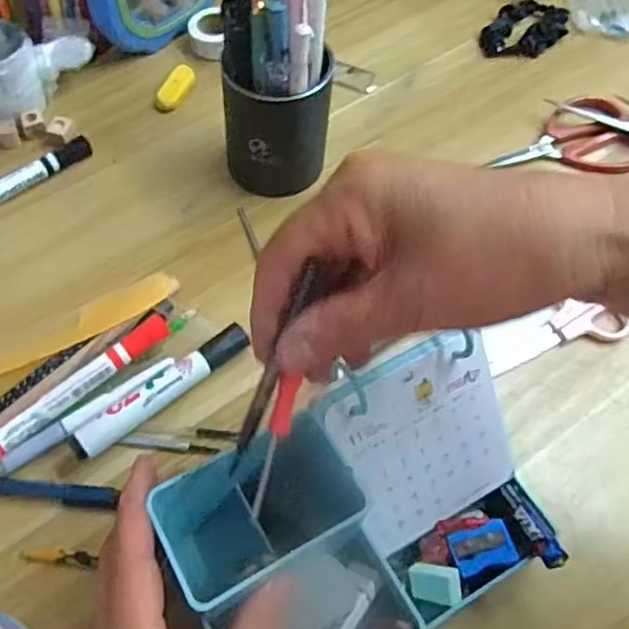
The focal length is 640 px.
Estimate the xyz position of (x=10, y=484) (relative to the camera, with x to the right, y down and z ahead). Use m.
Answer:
(-0.185, 0.103, 0.374)

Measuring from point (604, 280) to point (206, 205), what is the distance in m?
0.35

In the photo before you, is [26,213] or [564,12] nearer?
[26,213]

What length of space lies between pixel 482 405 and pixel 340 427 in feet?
0.28

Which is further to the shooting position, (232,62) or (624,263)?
(232,62)

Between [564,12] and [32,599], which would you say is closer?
[32,599]

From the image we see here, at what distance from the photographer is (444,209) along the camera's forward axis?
0.21m

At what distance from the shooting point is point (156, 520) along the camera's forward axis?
0.908 ft

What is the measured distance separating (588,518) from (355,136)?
33.6 cm

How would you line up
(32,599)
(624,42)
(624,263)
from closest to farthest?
(624,263) < (32,599) < (624,42)

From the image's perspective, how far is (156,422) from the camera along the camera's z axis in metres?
0.41

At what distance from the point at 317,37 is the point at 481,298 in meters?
0.29

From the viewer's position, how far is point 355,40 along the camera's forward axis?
1.982 feet

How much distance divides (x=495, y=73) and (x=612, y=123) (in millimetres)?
114

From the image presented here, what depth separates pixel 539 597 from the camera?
1.211 ft

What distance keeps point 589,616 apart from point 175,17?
0.56 meters

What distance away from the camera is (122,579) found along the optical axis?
265 millimetres

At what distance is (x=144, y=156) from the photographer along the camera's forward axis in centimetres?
52.1

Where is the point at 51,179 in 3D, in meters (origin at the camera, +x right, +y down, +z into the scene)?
(-0.215, -0.111, 0.500)

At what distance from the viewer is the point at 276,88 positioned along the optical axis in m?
0.42

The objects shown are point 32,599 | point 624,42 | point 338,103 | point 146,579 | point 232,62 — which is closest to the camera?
point 146,579

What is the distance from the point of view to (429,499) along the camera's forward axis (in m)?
0.35

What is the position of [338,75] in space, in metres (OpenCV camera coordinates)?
(0.021, -0.218, 0.577)
